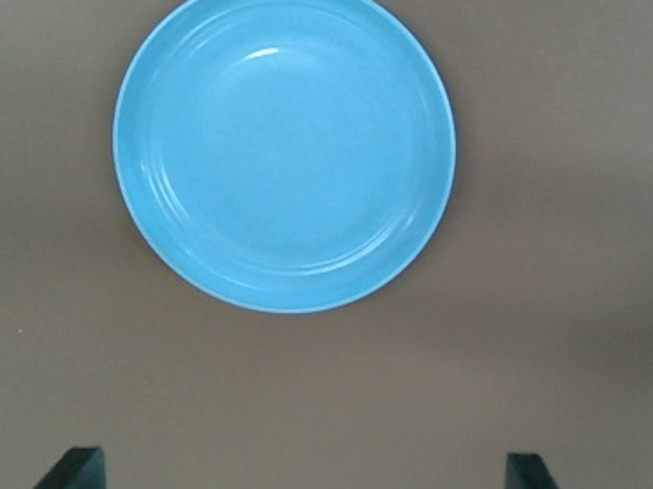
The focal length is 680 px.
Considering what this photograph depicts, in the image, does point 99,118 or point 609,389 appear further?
point 609,389

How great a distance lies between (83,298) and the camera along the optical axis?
462 mm

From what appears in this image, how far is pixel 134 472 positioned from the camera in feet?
1.646

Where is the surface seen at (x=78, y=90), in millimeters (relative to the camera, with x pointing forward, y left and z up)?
(419, 151, 94)

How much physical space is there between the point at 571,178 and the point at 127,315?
0.988ft

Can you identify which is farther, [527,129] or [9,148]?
[9,148]

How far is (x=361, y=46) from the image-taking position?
0.391 m

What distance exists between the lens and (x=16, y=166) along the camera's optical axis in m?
0.438

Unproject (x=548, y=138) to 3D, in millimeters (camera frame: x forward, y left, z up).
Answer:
(404, -134, 64)

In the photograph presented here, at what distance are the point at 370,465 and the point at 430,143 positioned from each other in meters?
0.234

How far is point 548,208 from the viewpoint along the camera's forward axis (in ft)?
1.370

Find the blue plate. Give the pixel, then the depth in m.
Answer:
(284, 145), 0.415 m

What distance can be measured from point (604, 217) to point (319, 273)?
18.1 cm

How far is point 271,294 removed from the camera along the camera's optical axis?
432 mm

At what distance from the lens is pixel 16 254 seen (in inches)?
17.97

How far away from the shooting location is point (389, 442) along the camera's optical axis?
0.477 metres

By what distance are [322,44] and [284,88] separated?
3.5 centimetres

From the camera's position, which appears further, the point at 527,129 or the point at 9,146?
the point at 9,146
